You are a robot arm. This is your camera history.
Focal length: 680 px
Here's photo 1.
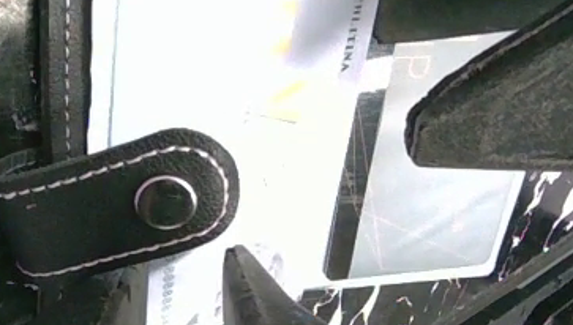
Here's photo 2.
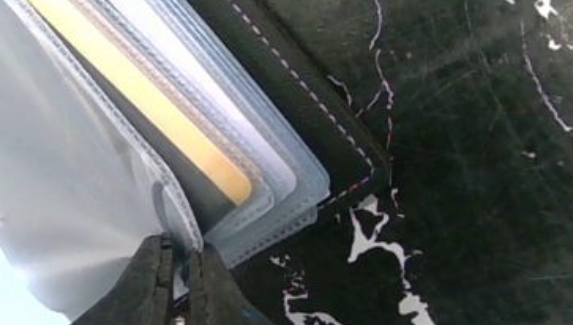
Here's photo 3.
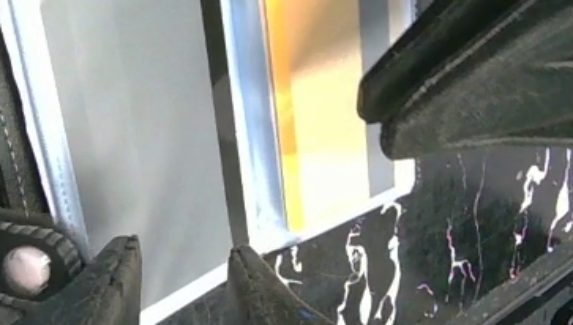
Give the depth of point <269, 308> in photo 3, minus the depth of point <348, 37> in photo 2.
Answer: -40 mm.
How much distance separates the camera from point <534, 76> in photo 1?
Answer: 121 mm.
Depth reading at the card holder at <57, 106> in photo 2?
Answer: 141 mm.
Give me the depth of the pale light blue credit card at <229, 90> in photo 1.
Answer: 140 mm.
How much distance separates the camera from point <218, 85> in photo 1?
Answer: 138 mm.
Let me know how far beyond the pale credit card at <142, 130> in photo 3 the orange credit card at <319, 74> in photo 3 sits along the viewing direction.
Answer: 40 mm.
